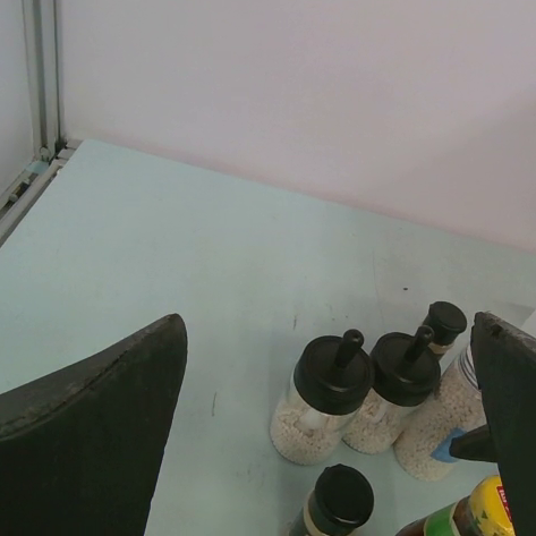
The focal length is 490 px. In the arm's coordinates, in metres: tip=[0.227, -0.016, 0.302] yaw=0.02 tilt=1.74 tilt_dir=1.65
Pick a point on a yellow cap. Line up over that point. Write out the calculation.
Yellow cap: at (488, 502)
Going straight down, the gripper lands: below the image
Error right in the image ≈ 0.119 m
Error up in the image ≈ 0.009 m
Image right, in the arm's axes = (cos(yaw), sin(yaw)) = (cos(0.02), sin(0.02)) = (1.000, 0.020)
Image up, in the arm's axes = (-sin(yaw), cos(yaw)) = (-0.020, 1.000)
Move = error right × image right + error up × image up = 0.119 × (1.000, 0.020) + 0.009 × (-0.020, 1.000) = (0.119, 0.011) m
Target = tip + move = (0.227, -0.016) + (0.119, 0.011) = (0.346, -0.005) m
Length of the move = √(0.119² + 0.011²) = 0.120 m
Lined up before the move (within 0.02 m)? 0.120 ≥ 0.02, so no
